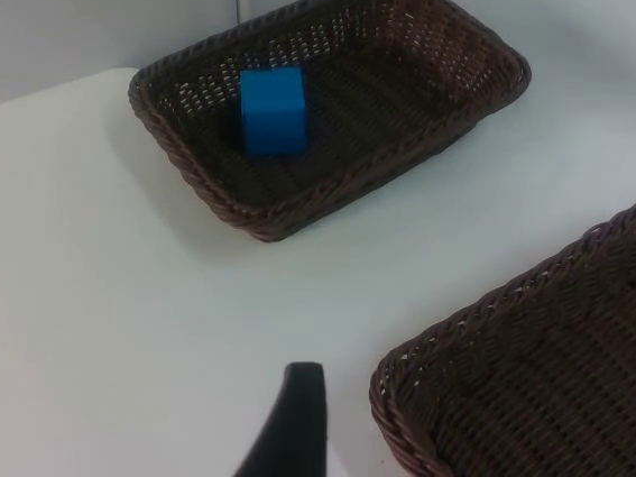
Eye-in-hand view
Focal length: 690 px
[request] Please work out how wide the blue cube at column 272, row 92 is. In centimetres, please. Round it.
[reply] 5
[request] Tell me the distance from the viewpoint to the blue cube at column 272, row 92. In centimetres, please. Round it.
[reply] 54
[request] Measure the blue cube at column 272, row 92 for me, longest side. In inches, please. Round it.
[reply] 3
